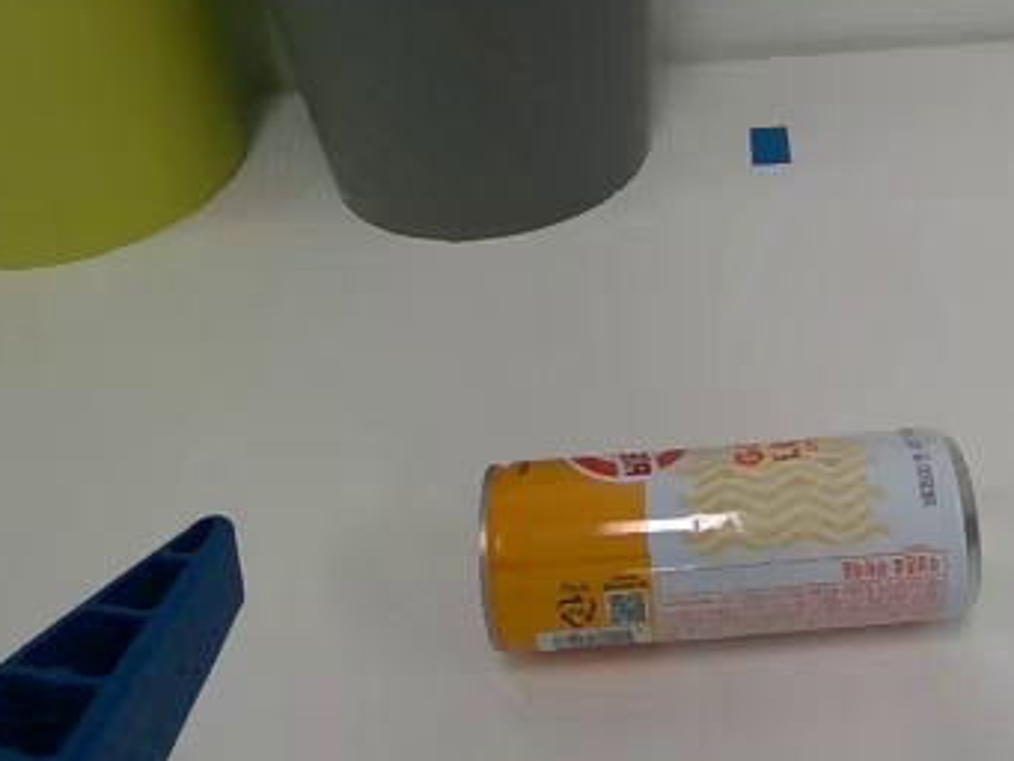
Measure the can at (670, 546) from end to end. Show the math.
Real span: about 13.1 cm
Edge pixels: (483, 561), (975, 524)
Span in the image = sqrt((975 - 483)^2 + (561 - 524)^2) = 493 px
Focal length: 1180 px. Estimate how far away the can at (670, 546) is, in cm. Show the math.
Distance = focal length * real span / span in the image = 1180 * 13.1 / 493 = 31.4 cm
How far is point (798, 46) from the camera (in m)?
0.674
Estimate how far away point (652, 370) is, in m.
0.441
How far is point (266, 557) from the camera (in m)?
0.373
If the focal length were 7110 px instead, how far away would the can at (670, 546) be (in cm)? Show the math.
Distance = focal length * real span / span in the image = 7110 * 13.1 / 493 = 188.9 cm
